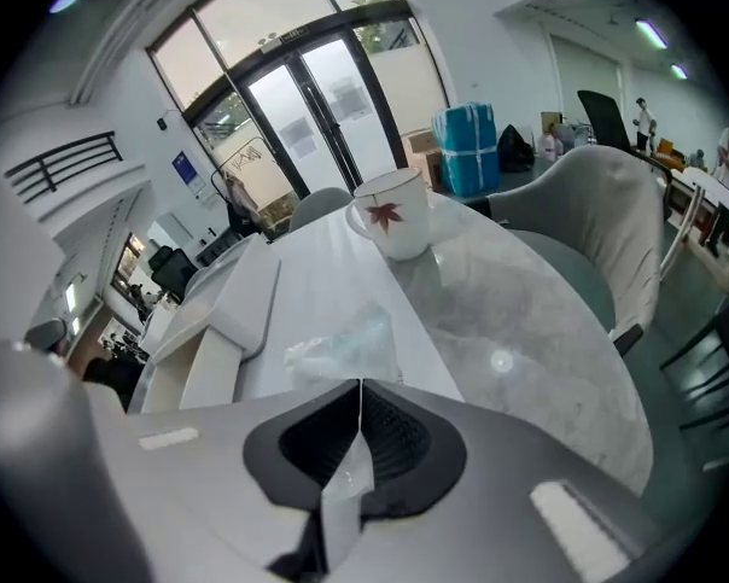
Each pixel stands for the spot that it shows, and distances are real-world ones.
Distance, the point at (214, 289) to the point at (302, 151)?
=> approximately 2614 millimetres
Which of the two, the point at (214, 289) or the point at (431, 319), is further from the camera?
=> the point at (214, 289)
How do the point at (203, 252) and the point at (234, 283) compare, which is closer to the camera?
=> the point at (234, 283)
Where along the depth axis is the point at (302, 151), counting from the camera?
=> approximately 2000 millimetres
